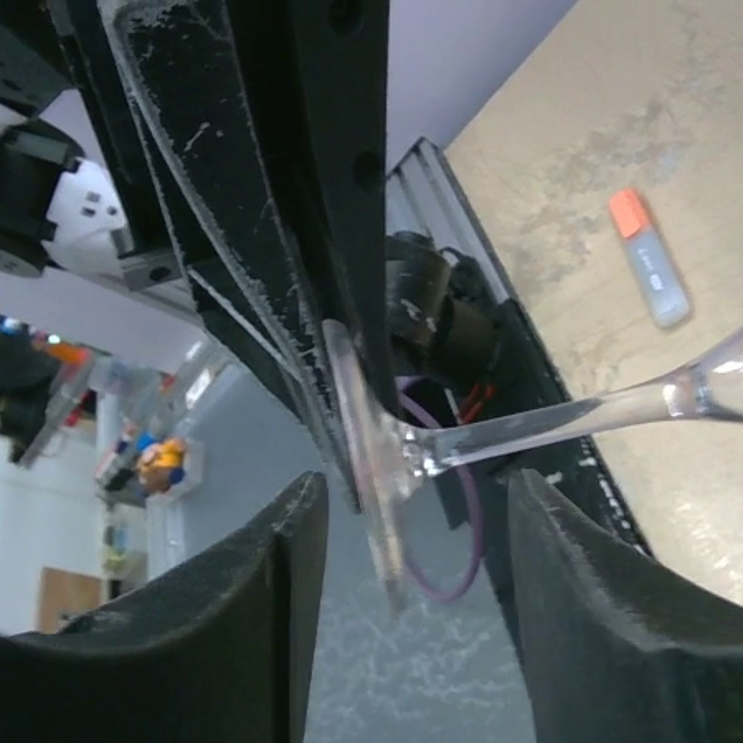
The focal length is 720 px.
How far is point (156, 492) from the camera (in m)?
0.892
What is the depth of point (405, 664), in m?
0.540
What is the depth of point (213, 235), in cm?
15.3
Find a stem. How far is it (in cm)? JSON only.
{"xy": [662, 400], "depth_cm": 17.1}
